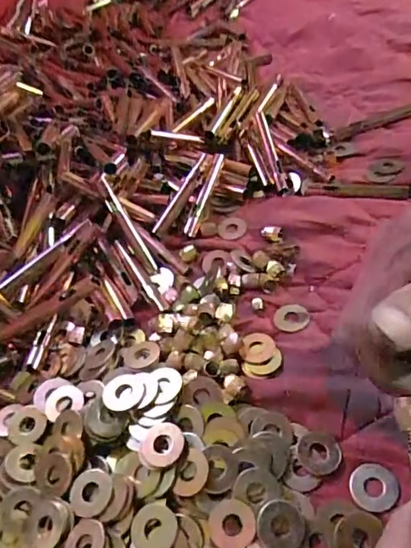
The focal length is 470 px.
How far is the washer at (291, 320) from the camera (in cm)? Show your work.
Endpoints: (272, 318), (310, 318)
True span ≈ 2.7 cm
Span in pixels = 310 − 272 = 38 px
Distance from the camera = focal length × true span / span in pixels = 470 × 2.7 / 38 = 33.4 cm
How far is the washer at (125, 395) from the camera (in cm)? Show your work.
Endpoints: (101, 392), (144, 392)
True span ≈ 2.6 cm
Span in pixels = 144 − 101 = 43 px
Distance from the camera = focal length × true span / span in pixels = 470 × 2.6 / 43 = 28.4 cm
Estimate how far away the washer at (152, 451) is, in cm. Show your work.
Endpoints: (140, 444), (185, 444)
True span ≈ 2.5 cm
Span in pixels = 185 − 140 = 45 px
Distance from the camera = focal length × true span / span in pixels = 470 × 2.5 / 45 = 26.1 cm
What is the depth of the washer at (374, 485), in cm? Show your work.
Endpoints: (348, 488), (399, 488)
True span ≈ 2.8 cm
Span in pixels = 399 − 348 = 51 px
Distance from the camera = focal length × true span / span in pixels = 470 × 2.8 / 51 = 25.8 cm
